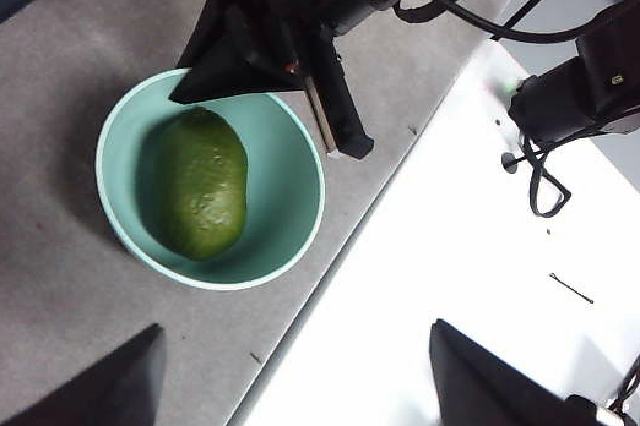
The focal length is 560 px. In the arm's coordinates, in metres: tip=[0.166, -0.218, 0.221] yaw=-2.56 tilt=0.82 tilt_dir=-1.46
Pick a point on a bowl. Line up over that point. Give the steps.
Bowl: pixel (286, 196)
Spot straight below the gripper: (134, 381)
Error right in the image ~ 0.070 m
Error up in the image ~ 0.103 m
Image right, in the arm's axes = (cos(yaw), sin(yaw)) = (cos(-2.56), sin(-2.56)) = (-0.836, -0.549)
Image up, in the arm's axes = (-sin(yaw), cos(yaw)) = (0.549, -0.836)
Move = error right * image right + error up * image up = 0.070 * (-0.836, -0.549) + 0.103 * (0.549, -0.836) = (-0.002, -0.125) m
New position = tip + move = (0.166, -0.218) + (-0.002, -0.125) = (0.164, -0.343) m
Length of the move = sqrt((-0.002)**2 + (-0.125)**2) = 0.125 m
Lined up to begin with (within 0.02 m)? 0.125 >= 0.02, so no
